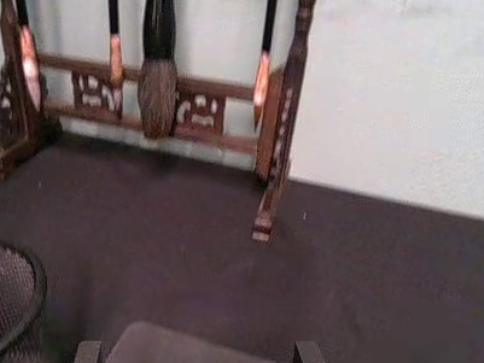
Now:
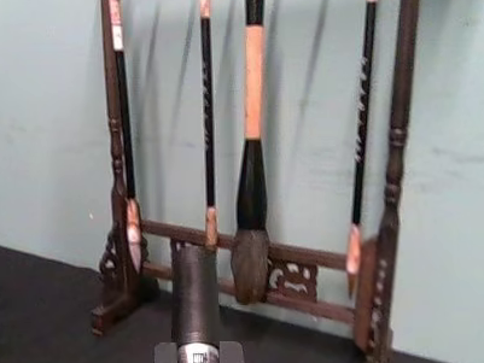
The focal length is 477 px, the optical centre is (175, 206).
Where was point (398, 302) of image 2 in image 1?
[298, 133]
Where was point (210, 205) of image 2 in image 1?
[114, 33]
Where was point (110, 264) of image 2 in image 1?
[6, 103]
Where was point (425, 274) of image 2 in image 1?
[325, 105]
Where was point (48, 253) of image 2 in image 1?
out of view
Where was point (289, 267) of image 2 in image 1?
[196, 99]
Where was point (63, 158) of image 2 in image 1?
out of view
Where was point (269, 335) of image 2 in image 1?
[176, 170]
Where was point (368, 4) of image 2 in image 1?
out of view
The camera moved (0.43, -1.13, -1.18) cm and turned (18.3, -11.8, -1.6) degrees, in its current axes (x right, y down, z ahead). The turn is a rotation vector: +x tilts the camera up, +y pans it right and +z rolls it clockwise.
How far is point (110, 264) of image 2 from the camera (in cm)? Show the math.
In image 1: (6, 103)
Lens distortion: small
Corrected for the turn = (6, 103) rotated by (-18.3, 11.8, 1.6) degrees = (114, 256)
Shift in y = 256 - 264 = -8 px, too small to triangulate
Depth ≈ 48.2 cm
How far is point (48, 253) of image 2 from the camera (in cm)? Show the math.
In image 1: out of view, so can't triangulate
Depth ≈ 66.5 cm
